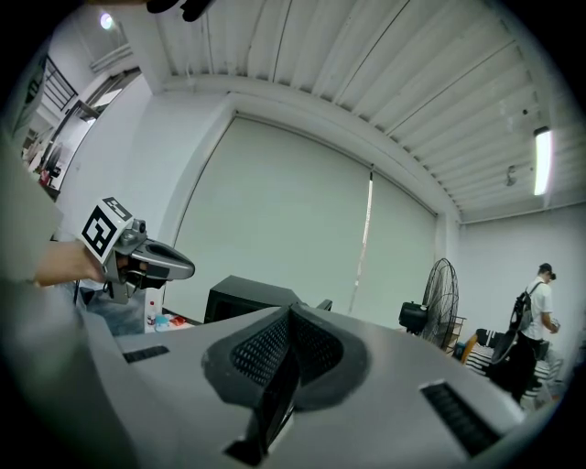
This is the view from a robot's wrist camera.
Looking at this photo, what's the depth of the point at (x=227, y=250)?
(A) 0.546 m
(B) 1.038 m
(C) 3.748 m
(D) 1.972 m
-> (B) 1.038 m
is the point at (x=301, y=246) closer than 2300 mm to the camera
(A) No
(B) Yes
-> (B) Yes
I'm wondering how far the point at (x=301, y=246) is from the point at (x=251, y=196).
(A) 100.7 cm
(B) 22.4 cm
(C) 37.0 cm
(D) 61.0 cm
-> (D) 61.0 cm
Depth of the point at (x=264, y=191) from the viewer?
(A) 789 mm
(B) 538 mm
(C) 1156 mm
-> (C) 1156 mm
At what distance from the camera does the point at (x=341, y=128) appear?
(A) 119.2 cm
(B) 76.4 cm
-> (A) 119.2 cm
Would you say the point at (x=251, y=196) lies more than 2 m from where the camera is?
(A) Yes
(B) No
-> (B) No
